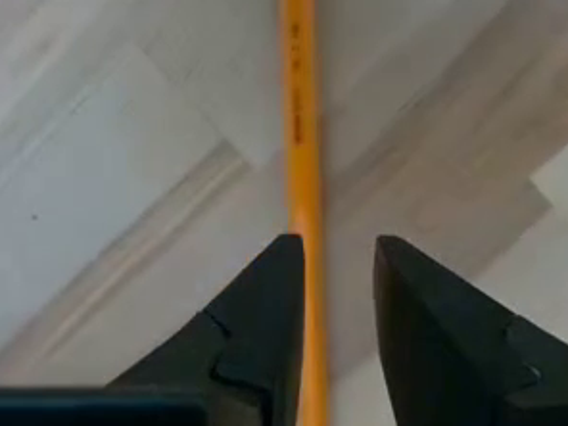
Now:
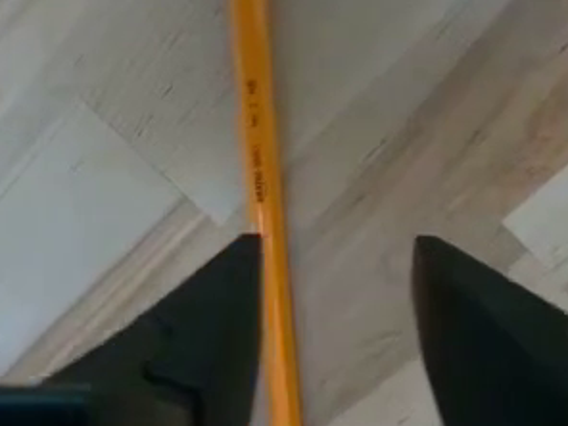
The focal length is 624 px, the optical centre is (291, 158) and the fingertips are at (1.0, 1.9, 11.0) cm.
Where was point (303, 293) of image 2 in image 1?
[334, 239]
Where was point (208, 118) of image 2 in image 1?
[252, 62]
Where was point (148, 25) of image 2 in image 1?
out of view
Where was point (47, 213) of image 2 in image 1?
[95, 150]
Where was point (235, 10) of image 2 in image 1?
out of view
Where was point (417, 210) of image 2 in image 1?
[446, 162]
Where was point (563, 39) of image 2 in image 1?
out of view
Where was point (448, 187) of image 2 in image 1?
[477, 141]
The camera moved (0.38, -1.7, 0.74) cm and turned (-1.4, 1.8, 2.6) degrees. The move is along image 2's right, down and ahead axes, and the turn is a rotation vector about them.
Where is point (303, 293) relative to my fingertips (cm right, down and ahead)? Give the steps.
Same point in image 1: (334, 239)
Lens distortion: small
With the camera's turn undone = (334, 239) rotated by (1.4, -1.8, -2.6) degrees = (318, 222)
Parallax in y = 222 − 293 = -71 px
Pixels from centre = 222 − 158 = 64 px
Depth = (focal length × move down − pixels from centre × move ahead) / parallax = (624 × (-1.7) − 64 × 0.74) / (-71) = (-1060.8 − 47.36) / (-71) = -1108.16 / (-71) = 15.6 cm
Right of the camera = (x − centre x) × depth / focal length = (303 − 291) × 15.6 / 624 = 0.3 cm
Down from the camera = (y − centre y) × depth / focal length = (293 − 158) × 15.6 / 624 = 3.4 cm
From the fingertips = (right, down, depth) − fingertips = (0.3, 3.4, 15.6) − (1.0, 1.9, 11.0) = (-0.7, 1.5, 4.6) cm
Between the fingers? no
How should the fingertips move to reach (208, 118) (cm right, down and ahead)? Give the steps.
Same point in image 1: (252, 62)
Lens distortion: small
With the camera's turn undone = (252, 62) rotated by (1.4, -1.8, -2.6) degrees = (227, 48)
Parallax in y = 48 − 118 = -70 px
Pixels from centre = 48 − 158 = -110 px
Depth = (focal length × move down − pixels from centre × move ahead) / parallax = (624 × (-1.7) − (-110) × 0.74) / (-70) = (-1060.8 − (-81.4)) / (-70) = -979.4 / (-70) = 14.0 cm
Right of the camera = (x − centre x) × depth / focal length = (208 − 291) × 14.0 / 624 = -1.9 cm
Down from the camera = (y − centre y) × depth / focal length = (118 − 158) × 14.0 / 624 = -0.9 cm
From the fingertips = (right, down, depth) − fingertips = (-1.9, -0.9, 14.0) − (1.0, 1.9, 11.0) = (-2.9, -2.8, 3.0) cm
Between the fingers? no
